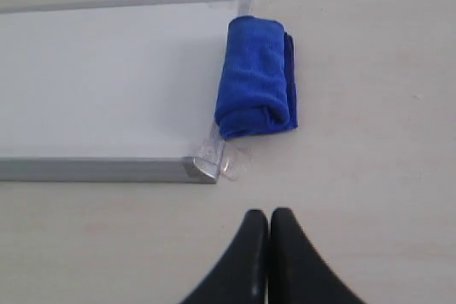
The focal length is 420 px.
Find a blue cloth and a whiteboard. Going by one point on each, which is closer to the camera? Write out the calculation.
Blue cloth: pixel (257, 89), depth ≈ 40.2 cm
Whiteboard: pixel (108, 84), depth ≈ 49.2 cm
Comparison: 40.2 < 49.2
Closer to the camera: blue cloth
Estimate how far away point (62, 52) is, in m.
0.54
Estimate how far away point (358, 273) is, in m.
0.32
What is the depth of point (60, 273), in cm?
34.9
